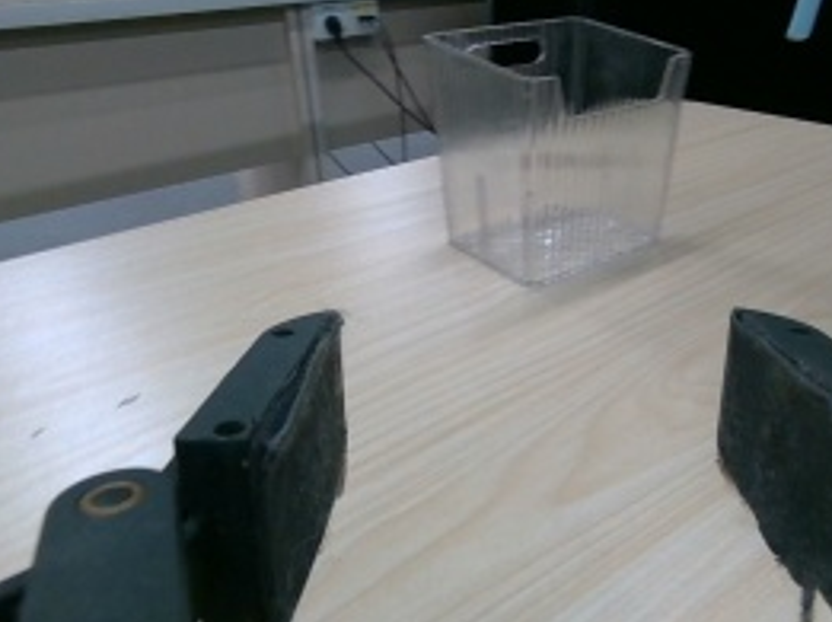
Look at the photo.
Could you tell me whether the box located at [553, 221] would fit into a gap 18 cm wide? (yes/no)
Yes.
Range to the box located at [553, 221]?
34.2 cm.
